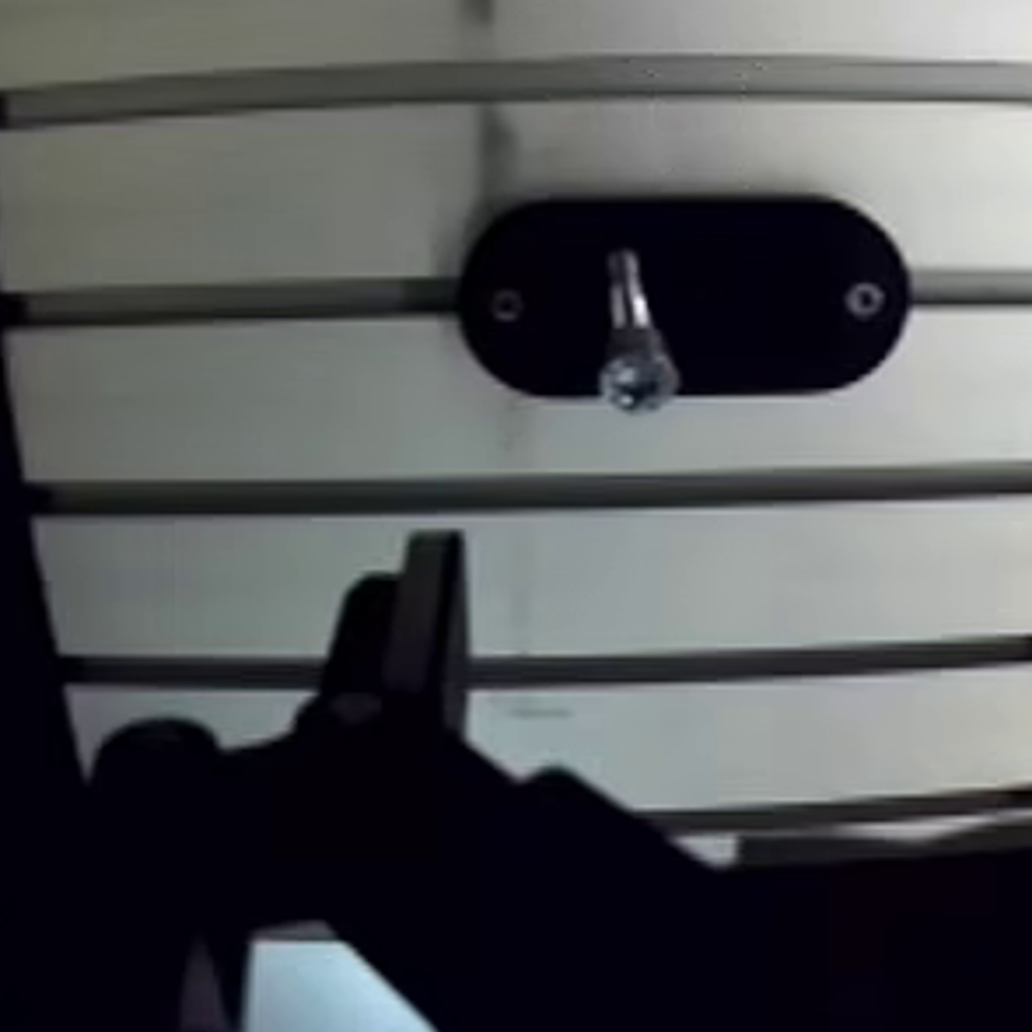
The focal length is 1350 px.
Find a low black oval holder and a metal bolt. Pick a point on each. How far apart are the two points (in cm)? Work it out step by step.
Low black oval holder: at (764, 274), depth ≈ 30.2 cm
Metal bolt: at (641, 372), depth ≈ 26.2 cm
Offset across the image ≈ 3.9 cm
Depth offset = 30.2 - 26.2 = 4.0 cm
Straight-line distance = sqrt(offset across the image^2 + depth offset^2) = sqrt(3.9^2 + 4.0^2) = 5.6 cm
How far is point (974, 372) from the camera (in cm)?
32.0
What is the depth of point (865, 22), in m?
0.294
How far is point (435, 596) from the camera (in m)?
0.148
